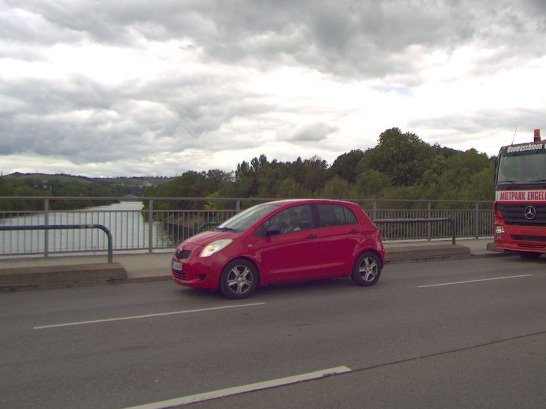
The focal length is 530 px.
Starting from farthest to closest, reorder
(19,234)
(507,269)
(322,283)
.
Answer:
(19,234) > (507,269) > (322,283)

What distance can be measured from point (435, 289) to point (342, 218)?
1.99m

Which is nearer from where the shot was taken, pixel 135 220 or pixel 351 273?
pixel 351 273

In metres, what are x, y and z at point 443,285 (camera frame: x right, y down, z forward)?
(2.79, 1.27, 8.49)

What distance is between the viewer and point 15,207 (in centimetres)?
1167

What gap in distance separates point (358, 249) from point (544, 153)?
7699 mm

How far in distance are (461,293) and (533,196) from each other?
6060mm

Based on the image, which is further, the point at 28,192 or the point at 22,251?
the point at 22,251

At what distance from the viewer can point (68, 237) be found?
1213 cm

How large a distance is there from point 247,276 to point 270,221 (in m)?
0.90

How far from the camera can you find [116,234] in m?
12.5

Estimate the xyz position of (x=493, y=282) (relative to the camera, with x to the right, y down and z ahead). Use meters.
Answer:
(3.70, 1.27, 8.65)

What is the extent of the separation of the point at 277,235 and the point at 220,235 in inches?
35.6

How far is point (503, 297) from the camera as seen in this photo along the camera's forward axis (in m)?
7.32

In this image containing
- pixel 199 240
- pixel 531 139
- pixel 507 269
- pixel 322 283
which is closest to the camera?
pixel 199 240

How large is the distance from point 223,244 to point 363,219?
2.71 m

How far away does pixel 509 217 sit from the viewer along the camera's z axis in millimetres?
13115

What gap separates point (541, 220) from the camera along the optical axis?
1222cm

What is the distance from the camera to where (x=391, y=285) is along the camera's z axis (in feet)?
27.8

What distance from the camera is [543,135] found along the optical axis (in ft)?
40.9

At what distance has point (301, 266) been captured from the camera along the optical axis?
8615 millimetres

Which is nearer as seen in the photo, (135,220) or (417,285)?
(417,285)

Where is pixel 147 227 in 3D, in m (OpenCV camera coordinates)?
(-3.01, 0.53, 12.91)
